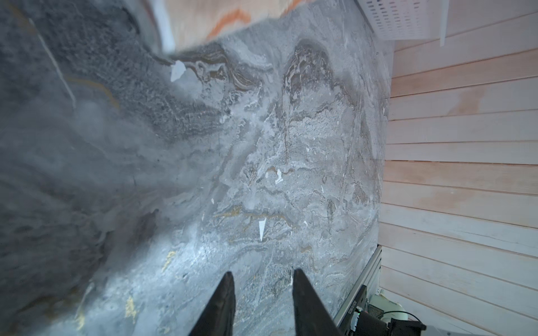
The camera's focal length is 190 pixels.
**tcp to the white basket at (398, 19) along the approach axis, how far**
around 12 inches

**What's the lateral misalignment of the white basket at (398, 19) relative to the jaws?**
9 inches right

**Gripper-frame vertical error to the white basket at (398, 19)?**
6 inches up

